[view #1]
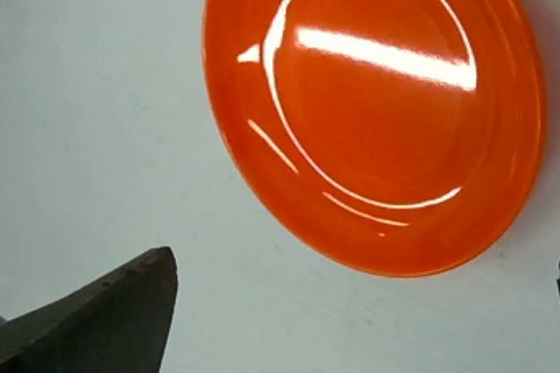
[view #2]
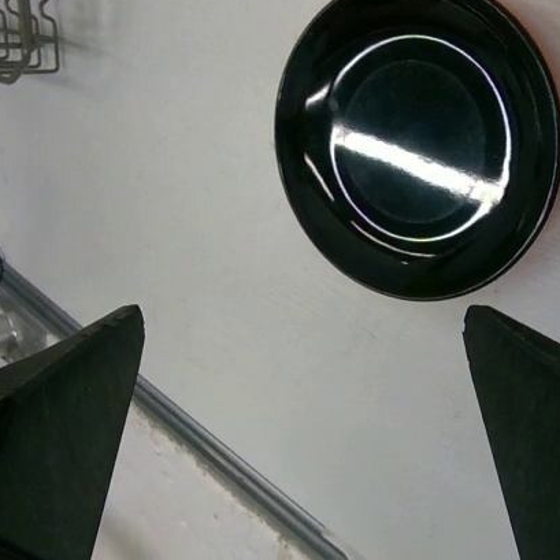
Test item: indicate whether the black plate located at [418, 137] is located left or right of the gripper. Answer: right
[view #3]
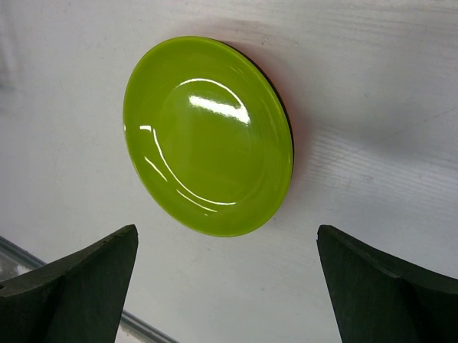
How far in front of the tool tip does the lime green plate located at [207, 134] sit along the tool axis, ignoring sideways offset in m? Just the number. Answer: 0.108
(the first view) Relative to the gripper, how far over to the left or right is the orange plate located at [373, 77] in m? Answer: right: 0.003
